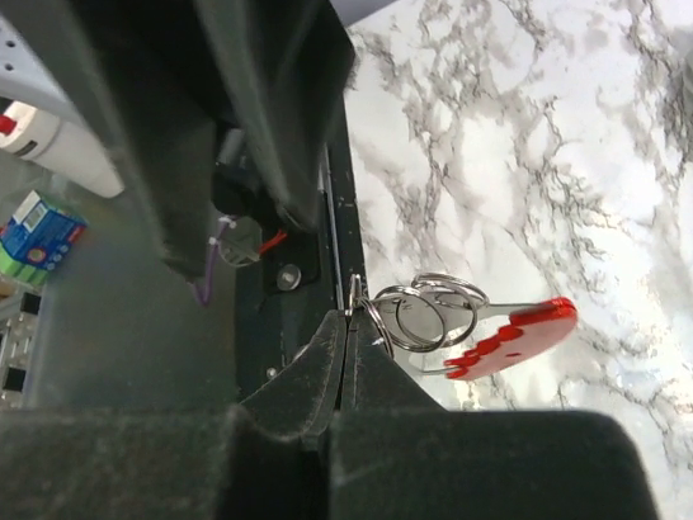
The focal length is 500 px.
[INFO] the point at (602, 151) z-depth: 41.9 centimetres
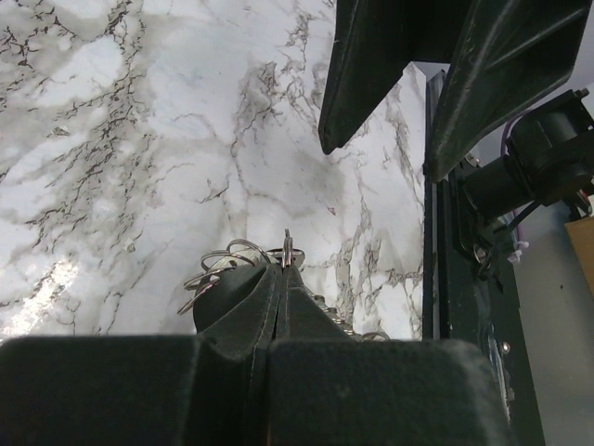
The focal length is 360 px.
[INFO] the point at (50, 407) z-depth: 3.0 centimetres
